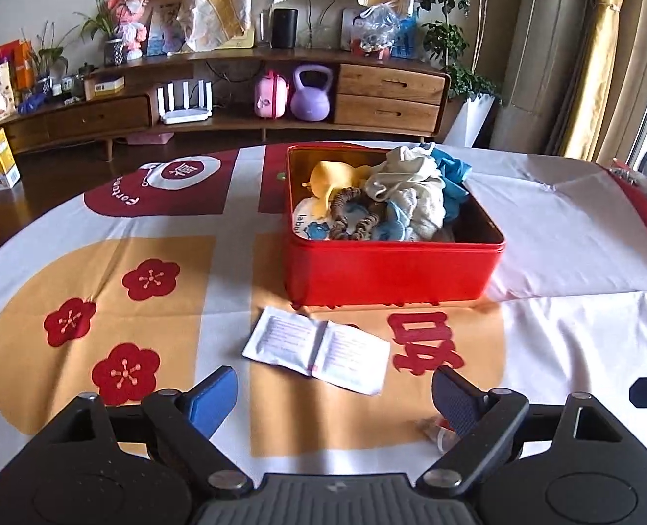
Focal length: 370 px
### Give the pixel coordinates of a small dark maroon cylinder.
I can't see the small dark maroon cylinder here.

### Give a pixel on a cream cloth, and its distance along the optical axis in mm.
<408, 188>, 330 millimetres

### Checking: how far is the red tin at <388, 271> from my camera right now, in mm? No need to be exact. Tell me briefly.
Seen from the camera, the red tin at <388, 271> lies at a depth of 276 millimetres.

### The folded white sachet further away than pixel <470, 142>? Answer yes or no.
No

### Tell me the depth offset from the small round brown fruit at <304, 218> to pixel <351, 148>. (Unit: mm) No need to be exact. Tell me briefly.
This image doesn't seem to have a small round brown fruit in it.

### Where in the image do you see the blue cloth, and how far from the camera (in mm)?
<452, 173>, 354 millimetres

